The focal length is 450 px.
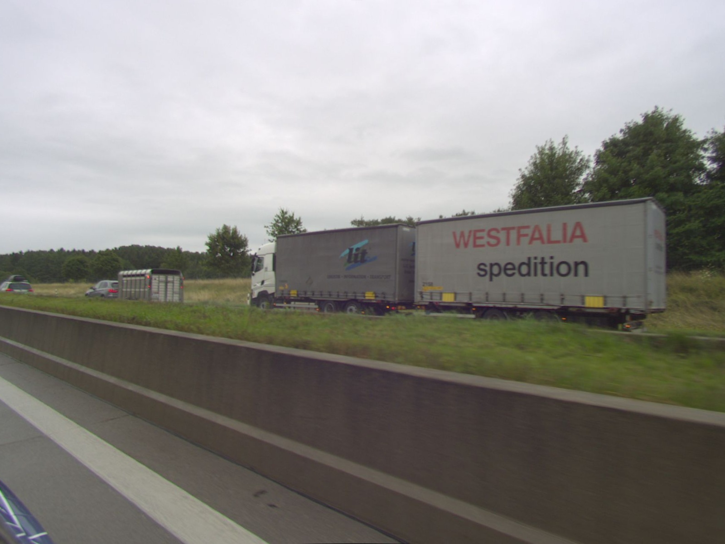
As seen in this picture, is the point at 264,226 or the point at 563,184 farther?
the point at 264,226

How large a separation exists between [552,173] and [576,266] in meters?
28.3

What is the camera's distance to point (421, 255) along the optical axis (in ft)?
56.9

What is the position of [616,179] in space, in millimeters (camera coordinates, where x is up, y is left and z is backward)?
(6644, -18752, -33439)

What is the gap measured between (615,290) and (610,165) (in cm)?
2613

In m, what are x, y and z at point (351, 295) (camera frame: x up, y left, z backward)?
(-0.99, 0.47, -19.50)

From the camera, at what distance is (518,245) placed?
14853 mm

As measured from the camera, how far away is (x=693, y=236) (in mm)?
11839

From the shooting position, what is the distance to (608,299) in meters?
13.1

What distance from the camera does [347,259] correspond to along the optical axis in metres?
19.8

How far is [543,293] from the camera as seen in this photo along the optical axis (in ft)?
46.8

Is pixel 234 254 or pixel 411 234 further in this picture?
pixel 234 254

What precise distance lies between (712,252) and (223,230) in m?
71.1

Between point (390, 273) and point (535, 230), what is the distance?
5918 millimetres

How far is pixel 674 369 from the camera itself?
10.8 ft

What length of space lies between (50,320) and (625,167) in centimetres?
3751

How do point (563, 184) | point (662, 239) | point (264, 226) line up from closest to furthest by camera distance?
point (662, 239) < point (563, 184) < point (264, 226)

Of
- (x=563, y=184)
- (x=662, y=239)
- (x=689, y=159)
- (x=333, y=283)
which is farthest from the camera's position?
(x=563, y=184)

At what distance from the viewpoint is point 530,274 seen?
14.7 meters

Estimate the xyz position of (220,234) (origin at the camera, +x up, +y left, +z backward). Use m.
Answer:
(5.99, 23.41, -74.26)

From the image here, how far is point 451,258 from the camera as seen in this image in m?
17.5

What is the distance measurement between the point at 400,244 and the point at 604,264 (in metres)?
7.39

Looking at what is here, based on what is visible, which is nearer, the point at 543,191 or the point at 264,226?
the point at 543,191
